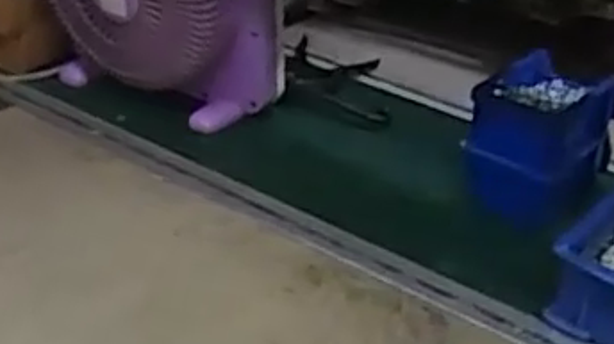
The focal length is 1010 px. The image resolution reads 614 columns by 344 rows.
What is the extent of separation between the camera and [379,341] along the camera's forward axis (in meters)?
0.940

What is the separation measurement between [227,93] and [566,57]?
0.522m

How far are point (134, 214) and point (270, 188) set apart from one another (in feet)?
0.583

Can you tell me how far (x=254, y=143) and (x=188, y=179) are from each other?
0.123m

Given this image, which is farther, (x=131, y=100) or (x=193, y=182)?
(x=131, y=100)

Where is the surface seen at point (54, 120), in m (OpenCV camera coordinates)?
(-0.310, -0.063, 1.238)

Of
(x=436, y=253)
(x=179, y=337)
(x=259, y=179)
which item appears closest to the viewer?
(x=179, y=337)

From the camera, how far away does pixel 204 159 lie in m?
1.212

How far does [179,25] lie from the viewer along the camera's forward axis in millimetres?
1188

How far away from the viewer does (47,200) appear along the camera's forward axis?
1.087 m

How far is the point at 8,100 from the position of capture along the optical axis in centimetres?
126.8

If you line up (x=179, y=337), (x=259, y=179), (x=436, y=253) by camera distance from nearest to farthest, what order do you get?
(x=179, y=337)
(x=436, y=253)
(x=259, y=179)

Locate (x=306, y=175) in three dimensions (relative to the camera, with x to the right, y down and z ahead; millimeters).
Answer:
(-1, 4, 1176)

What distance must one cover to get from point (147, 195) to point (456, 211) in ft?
1.099

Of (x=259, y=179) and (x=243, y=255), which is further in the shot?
(x=259, y=179)

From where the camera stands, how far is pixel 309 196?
1.143 m

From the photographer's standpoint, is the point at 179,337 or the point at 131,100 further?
the point at 131,100

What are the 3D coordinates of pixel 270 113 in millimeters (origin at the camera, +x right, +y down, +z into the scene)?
(-46, -73, 1261)

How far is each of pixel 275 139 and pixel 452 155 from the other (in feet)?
0.703

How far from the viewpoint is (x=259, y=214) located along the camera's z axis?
1079mm

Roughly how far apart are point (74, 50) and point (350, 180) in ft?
1.352

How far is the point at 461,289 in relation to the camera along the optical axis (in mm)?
995

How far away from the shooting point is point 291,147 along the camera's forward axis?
4.010 ft
